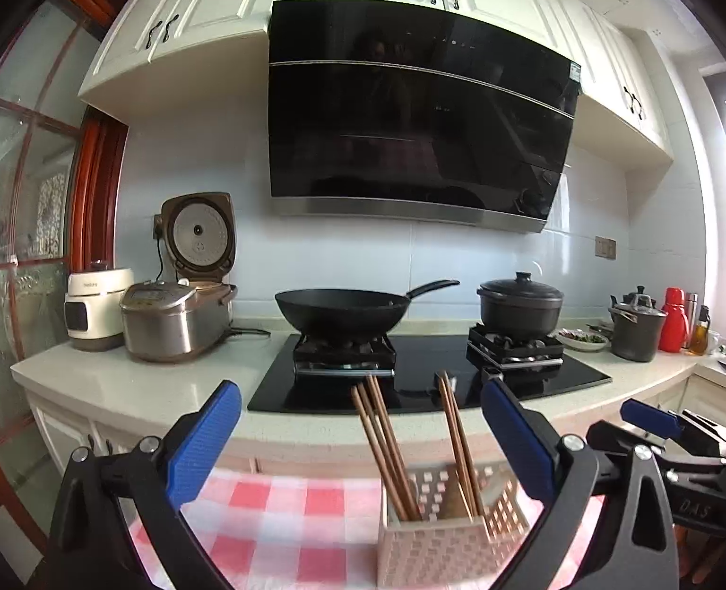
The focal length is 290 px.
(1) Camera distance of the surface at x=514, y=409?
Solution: Approx. 0.087 m
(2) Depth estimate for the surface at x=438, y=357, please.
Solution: Approx. 0.723 m
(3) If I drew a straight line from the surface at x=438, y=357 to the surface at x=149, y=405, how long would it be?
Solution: Approx. 0.664 m
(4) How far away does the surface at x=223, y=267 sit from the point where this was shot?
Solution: Approx. 0.831 m
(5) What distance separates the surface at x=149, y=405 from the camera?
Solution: Approx. 0.388 m
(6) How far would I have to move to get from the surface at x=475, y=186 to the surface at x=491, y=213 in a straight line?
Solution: Approx. 0.114 m
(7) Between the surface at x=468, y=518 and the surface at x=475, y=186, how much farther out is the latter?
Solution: Approx. 0.618 m
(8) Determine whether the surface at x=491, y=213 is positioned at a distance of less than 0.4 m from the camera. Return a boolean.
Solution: False
